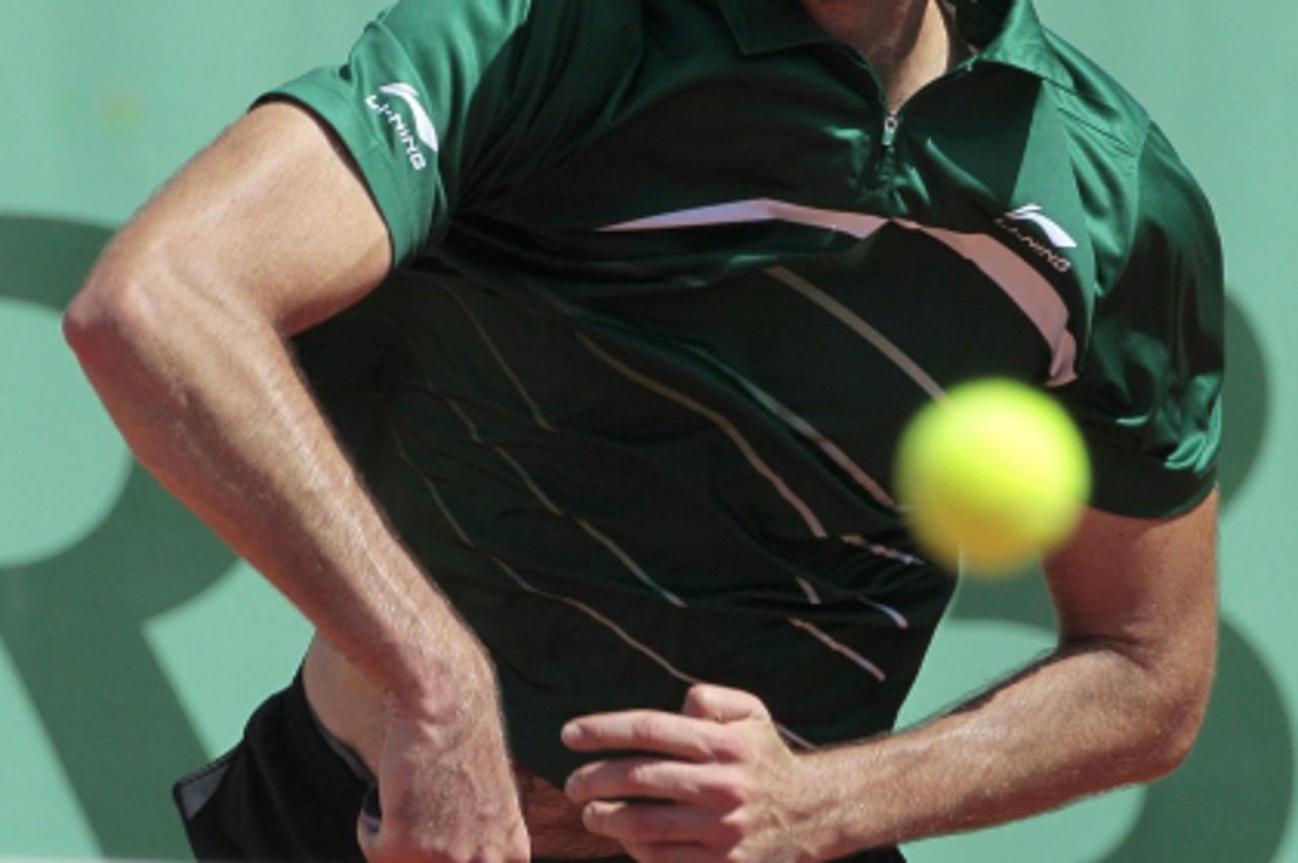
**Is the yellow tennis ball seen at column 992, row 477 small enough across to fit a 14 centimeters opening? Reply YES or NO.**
YES

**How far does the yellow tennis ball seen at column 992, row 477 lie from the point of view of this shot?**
109.6 centimeters

